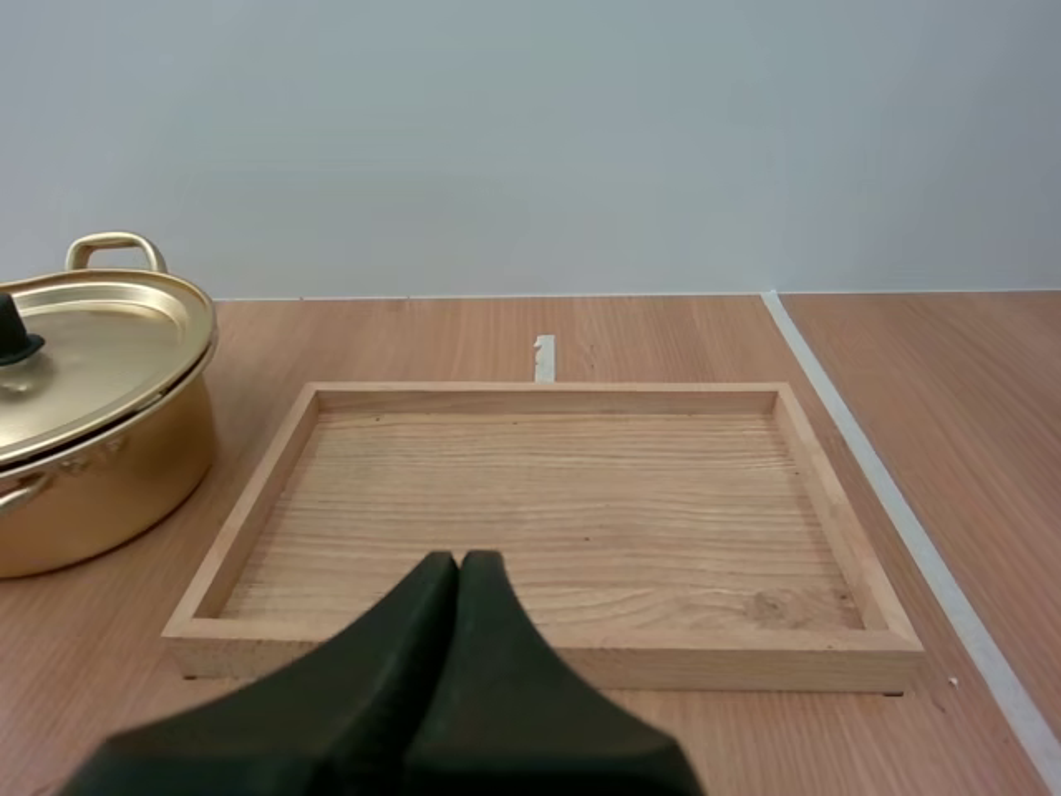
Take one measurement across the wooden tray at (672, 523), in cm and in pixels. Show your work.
Actual size ≈ 26.0 cm
Edge pixels: (220, 531), (865, 538)
Apparent size = √((865 − 220)² + (538 − 531)²) = 645 px
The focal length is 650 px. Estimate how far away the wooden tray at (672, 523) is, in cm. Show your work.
Distance = focal length × actual size / apparent size = 650 × 26.0 / 645 = 26.2 cm
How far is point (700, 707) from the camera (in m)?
0.222
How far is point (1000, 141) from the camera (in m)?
0.406
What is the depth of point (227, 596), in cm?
25.3
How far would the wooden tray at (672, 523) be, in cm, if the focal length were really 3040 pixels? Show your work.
Distance = focal length × actual size / apparent size = 3040 × 26.0 / 645 = 122.5 cm
